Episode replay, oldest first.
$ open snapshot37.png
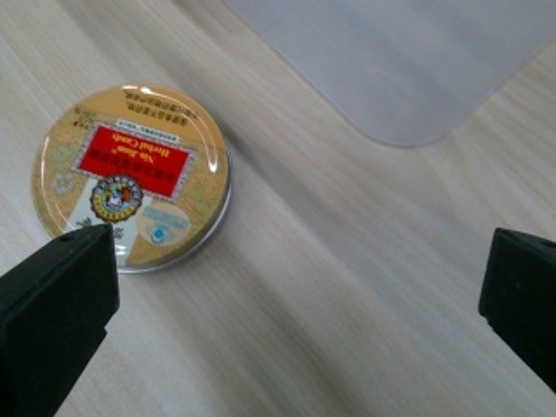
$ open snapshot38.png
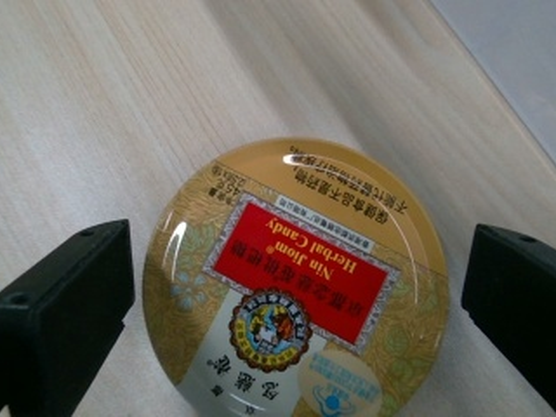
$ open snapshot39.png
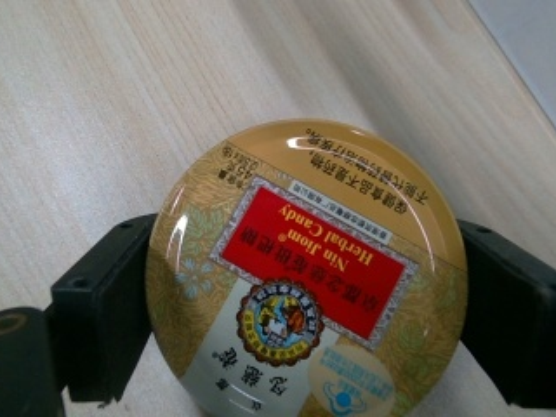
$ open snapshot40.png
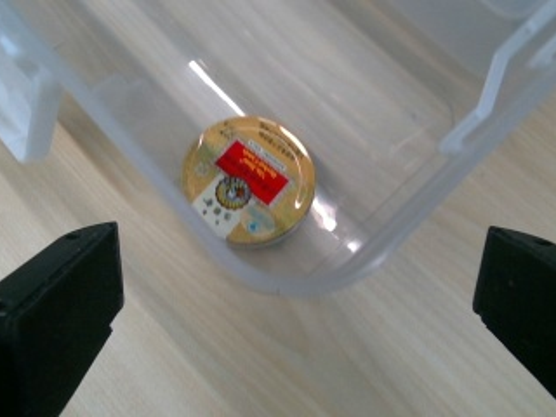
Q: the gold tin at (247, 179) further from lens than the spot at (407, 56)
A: nope
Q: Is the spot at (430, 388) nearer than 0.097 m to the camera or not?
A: nope
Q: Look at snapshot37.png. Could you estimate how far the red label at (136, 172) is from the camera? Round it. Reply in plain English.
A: From the lens, the red label at (136, 172) is about 0.13 m away.
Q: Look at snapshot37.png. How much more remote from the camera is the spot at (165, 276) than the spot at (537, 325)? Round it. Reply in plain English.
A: The depth gap between the spot at (537, 325) and the farther spot at (165, 276) is 0.07 m.
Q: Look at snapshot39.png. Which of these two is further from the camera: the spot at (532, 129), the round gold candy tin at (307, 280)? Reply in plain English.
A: Of the two, the spot at (532, 129) and the round gold candy tin at (307, 280), the farther is the spot at (532, 129).
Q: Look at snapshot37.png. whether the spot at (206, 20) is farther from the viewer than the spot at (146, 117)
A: yep
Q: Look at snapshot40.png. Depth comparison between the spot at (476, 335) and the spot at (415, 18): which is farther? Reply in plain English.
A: Of the spot at (476, 335) and the spot at (415, 18), the more distant from the viewpoint is the spot at (415, 18).
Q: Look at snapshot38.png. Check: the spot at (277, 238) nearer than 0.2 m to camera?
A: yep
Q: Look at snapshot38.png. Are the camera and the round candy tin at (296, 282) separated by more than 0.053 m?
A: yep
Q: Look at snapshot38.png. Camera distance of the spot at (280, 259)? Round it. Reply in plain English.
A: The depth at the spot at (280, 259) is 0.09 m.
